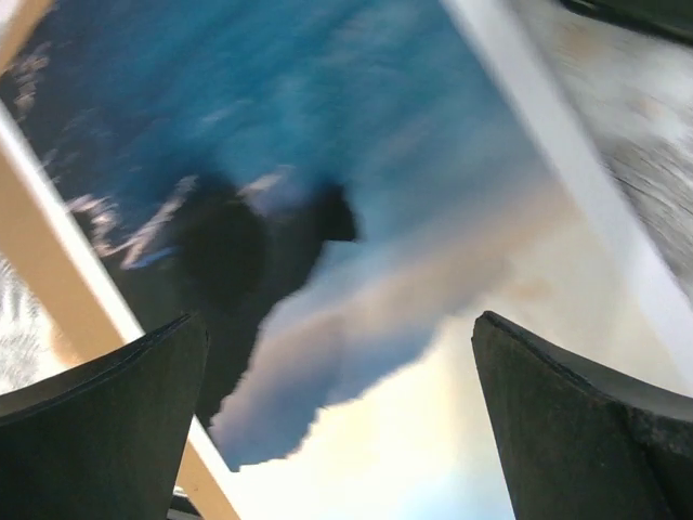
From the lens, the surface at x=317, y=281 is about 26 cm away.
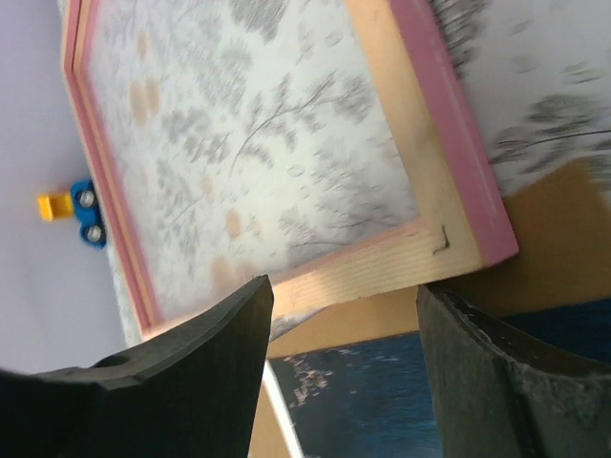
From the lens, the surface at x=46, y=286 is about 63 cm away.
